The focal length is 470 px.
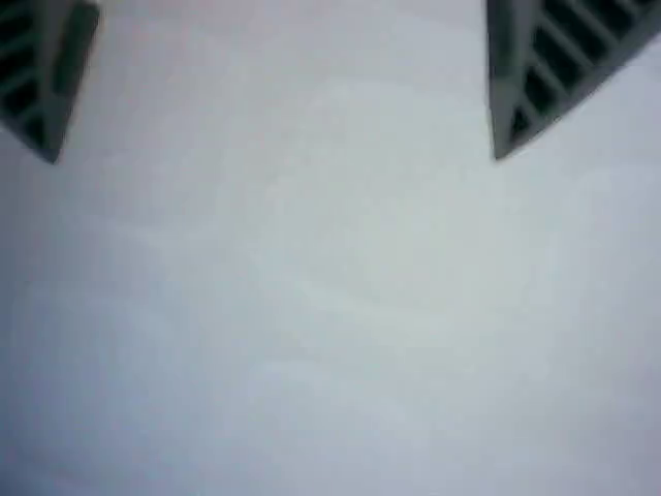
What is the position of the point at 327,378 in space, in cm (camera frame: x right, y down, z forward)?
(0.4, 6.9, 23.6)

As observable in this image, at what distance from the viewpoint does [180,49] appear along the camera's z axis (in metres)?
0.219

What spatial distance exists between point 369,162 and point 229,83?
0.254ft

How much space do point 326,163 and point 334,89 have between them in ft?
0.121

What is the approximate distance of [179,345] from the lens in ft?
0.728

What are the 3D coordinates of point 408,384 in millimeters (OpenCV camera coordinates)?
(46, 74, 244)

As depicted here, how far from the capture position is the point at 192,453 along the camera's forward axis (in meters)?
0.224

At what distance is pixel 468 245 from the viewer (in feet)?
0.814

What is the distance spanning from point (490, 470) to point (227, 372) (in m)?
0.151

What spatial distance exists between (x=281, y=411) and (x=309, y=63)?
17.1 cm

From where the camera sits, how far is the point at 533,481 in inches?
10.18

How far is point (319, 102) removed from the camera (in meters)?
0.232

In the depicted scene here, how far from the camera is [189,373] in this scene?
223mm

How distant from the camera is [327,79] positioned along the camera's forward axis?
23.2 centimetres

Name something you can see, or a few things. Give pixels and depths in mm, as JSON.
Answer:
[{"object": "white paper", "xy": [341, 311], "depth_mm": 236}]
